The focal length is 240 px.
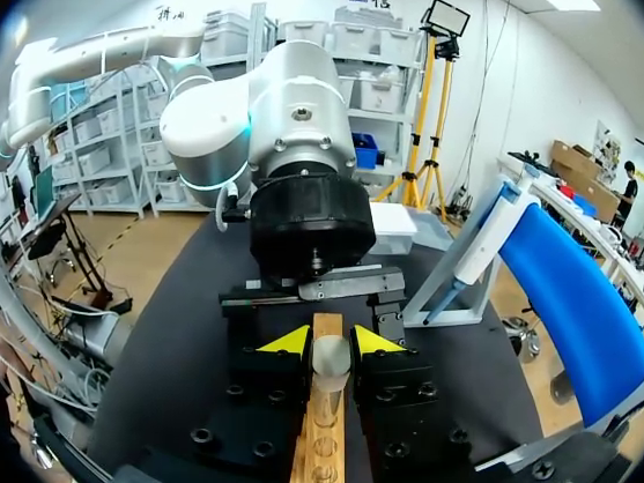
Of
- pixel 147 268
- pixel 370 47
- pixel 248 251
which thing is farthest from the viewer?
pixel 147 268

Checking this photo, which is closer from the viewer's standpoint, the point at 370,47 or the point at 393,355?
the point at 393,355

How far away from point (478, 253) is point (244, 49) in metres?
2.127

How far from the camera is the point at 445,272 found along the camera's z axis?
0.991 ft

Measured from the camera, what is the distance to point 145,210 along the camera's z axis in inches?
86.05

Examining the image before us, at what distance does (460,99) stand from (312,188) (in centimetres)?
249.5

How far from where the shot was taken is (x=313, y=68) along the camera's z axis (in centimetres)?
20.0

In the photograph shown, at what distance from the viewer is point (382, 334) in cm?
16.4

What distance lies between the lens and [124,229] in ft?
6.231

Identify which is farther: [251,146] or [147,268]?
[147,268]

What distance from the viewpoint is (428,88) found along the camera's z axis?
4.113ft

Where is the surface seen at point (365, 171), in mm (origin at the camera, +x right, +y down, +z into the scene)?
(318, -511, 1712)

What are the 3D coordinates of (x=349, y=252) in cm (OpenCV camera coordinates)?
(1.5, 0.6, 13.0)

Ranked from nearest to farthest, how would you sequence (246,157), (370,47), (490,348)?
(246,157) < (490,348) < (370,47)

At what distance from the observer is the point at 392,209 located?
0.568 m

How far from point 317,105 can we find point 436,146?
1839 millimetres

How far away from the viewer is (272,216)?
0.357 ft

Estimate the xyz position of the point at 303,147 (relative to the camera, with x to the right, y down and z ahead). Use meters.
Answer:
(-0.014, -0.070, 0.173)

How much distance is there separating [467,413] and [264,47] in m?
2.067

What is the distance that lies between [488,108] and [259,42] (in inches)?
85.72

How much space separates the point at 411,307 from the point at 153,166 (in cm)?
233.3

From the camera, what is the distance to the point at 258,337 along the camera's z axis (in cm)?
35.4

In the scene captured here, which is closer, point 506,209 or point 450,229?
point 506,209
